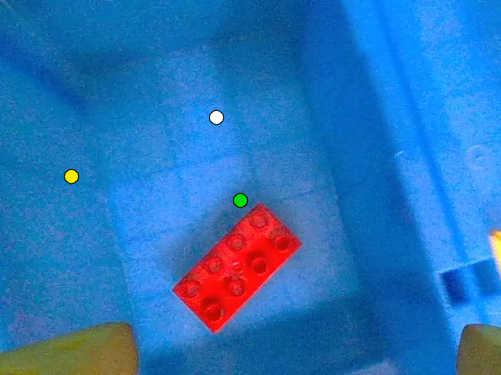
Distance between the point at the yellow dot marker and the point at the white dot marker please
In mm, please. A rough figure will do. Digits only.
86
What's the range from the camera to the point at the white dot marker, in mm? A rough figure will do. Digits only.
252
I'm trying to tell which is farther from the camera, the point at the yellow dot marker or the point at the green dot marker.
point at the green dot marker
